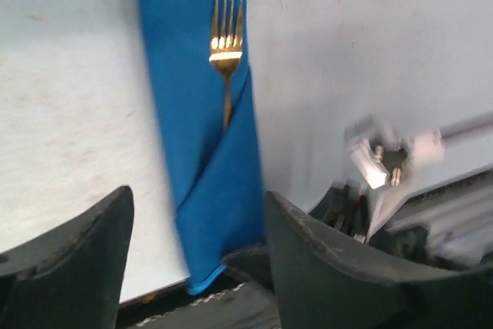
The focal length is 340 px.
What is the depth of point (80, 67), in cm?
24.2
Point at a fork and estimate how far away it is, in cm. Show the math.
Pixel: (224, 39)
Edge pixels: (209, 61), (239, 63)
Size in the image = sqrt((239 - 209)^2 + (63 - 61)^2) = 30 px
Physical size ≈ 2.4 cm
Distance = focal length * physical size / size in the image = 340 * 2.4 / 30 = 27.2 cm
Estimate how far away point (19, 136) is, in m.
0.241
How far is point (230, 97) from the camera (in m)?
0.273
